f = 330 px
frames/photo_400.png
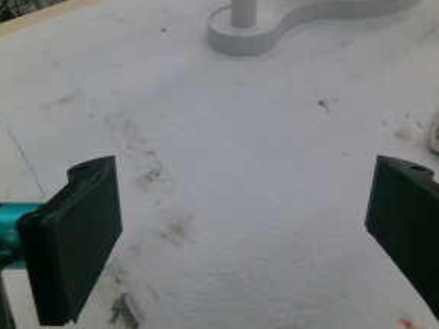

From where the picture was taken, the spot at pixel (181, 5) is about 31.7 cm away.
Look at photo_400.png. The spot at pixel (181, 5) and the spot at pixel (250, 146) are 19.4 cm apart.
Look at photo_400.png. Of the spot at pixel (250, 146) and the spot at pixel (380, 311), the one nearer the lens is the spot at pixel (380, 311).
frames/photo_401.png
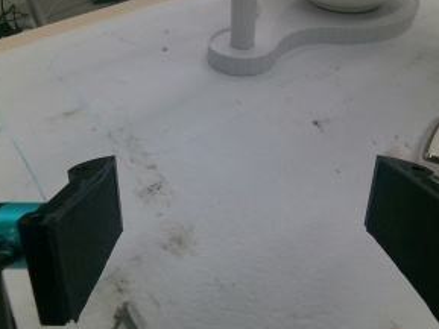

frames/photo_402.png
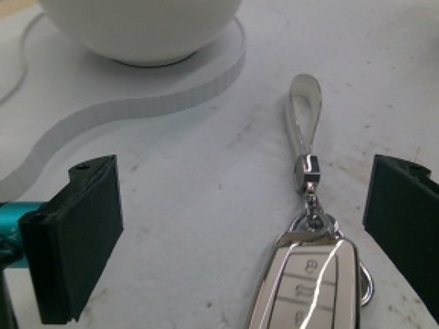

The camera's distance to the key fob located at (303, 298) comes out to 12.6 cm.
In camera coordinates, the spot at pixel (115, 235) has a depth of 9.8 cm.
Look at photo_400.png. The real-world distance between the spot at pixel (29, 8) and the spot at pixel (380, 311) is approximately 197.8 cm.
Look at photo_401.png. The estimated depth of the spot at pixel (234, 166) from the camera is 20.3 cm.
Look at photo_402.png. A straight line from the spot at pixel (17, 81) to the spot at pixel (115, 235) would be 16.5 cm long.
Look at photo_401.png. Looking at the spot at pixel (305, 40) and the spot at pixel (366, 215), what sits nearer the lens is the spot at pixel (366, 215).
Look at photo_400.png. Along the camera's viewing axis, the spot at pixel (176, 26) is 29.2 cm out.
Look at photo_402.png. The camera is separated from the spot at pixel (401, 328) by 13.7 cm.
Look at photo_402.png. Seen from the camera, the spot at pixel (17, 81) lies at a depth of 20.8 cm.
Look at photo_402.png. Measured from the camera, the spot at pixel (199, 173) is 18.6 cm away.
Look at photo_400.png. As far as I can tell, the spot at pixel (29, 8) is 162.0 cm from the camera.
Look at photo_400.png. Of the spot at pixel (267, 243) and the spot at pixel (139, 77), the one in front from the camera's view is the spot at pixel (267, 243).
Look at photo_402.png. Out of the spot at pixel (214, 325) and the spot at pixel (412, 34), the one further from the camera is the spot at pixel (412, 34).
